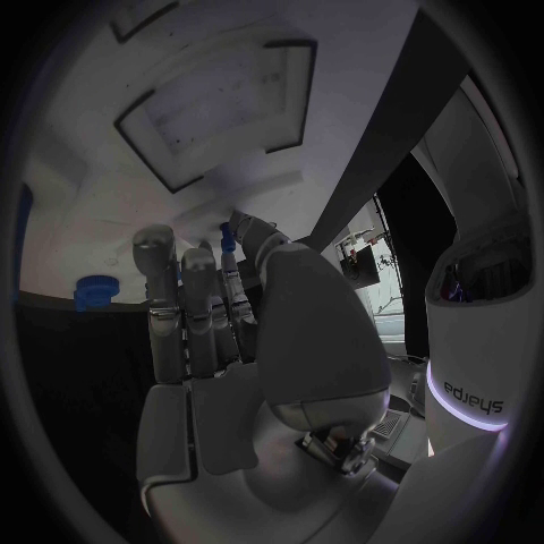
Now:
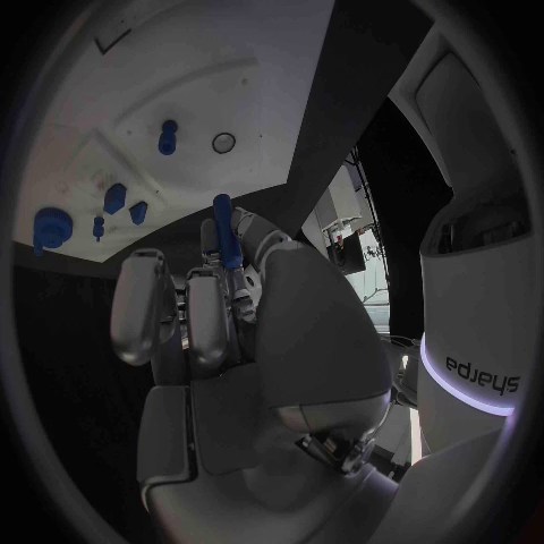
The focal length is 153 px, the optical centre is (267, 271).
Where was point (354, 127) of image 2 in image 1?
[371, 188]
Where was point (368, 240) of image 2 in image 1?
[381, 249]
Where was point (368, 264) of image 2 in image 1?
[382, 274]
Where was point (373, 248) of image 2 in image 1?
[386, 257]
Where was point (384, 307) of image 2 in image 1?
[399, 316]
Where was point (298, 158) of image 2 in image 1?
[322, 218]
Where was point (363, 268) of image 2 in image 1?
[377, 279]
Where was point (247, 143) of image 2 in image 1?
[285, 221]
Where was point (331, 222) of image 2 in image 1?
[344, 237]
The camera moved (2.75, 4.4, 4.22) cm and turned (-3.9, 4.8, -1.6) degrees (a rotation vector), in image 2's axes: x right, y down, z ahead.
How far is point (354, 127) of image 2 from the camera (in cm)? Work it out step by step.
Match in image 1: (371, 188)
Lens distortion: too large to triangulate
Depth by eye ≈ 14.7 cm
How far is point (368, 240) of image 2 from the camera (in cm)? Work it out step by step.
Match in image 1: (381, 249)
Lens distortion: too large to triangulate
Depth by eye ≈ 330.5 cm
